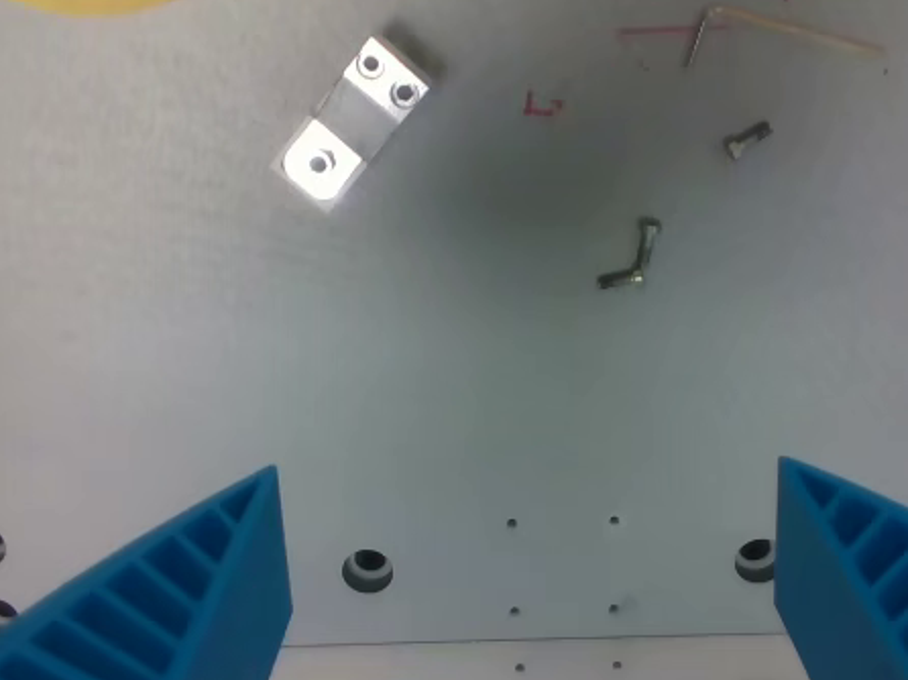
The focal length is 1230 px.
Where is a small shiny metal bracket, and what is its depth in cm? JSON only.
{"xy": [353, 121], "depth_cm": 28.4}
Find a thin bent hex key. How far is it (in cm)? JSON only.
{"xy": [778, 25], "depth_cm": 28.4}
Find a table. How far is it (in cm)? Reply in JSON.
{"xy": [473, 393], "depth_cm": 32.2}
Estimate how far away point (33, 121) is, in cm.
29.0
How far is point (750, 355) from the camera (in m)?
0.319
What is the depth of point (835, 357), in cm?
32.0
